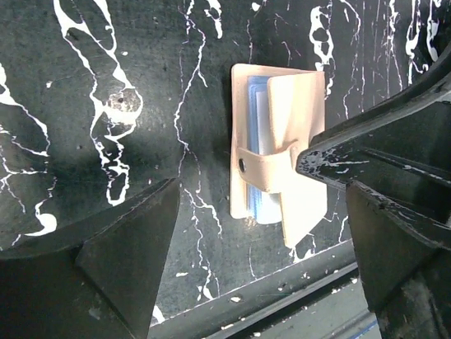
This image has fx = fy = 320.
[request] Which way should I jog the tool to line it up with the card holder near <295, 91>, left or right?
[reply] right
[request] Robot, how far forward along the gripper's pointing direction is the card holder near <295, 91> from your fingertips in centimeters? Leave out the unit.
[reply] 6.7
